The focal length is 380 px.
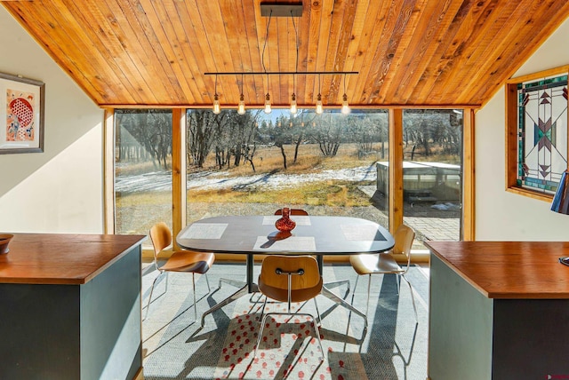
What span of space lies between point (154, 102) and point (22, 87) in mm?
1347

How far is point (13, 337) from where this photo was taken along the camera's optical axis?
1651mm

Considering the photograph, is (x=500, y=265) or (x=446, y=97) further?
(x=446, y=97)

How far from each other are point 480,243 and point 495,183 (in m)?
2.04

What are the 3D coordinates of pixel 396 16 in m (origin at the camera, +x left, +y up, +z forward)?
(-0.87, 1.35, 2.92)

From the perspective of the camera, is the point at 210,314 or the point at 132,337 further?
the point at 210,314

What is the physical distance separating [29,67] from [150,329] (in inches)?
96.2

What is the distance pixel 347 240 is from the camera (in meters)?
2.81

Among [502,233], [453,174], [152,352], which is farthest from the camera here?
[453,174]

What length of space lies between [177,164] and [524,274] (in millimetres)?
3791

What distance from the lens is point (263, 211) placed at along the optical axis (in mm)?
4684

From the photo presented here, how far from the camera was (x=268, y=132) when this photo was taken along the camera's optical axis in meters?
4.60

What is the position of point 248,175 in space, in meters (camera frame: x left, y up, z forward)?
(0.45, 0.18, 4.67)

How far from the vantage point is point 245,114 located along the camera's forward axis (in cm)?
458

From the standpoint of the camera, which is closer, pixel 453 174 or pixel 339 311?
pixel 339 311

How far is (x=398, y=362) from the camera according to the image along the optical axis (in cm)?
242

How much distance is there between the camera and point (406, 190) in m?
4.52

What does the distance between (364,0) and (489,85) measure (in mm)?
1836

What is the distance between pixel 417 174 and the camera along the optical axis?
178 inches

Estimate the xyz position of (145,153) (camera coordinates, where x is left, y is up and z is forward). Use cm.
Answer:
(170, 45, 459)

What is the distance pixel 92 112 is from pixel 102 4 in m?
1.62

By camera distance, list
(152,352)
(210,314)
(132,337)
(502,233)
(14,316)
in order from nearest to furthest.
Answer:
1. (14,316)
2. (132,337)
3. (152,352)
4. (210,314)
5. (502,233)

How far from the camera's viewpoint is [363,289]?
11.9ft
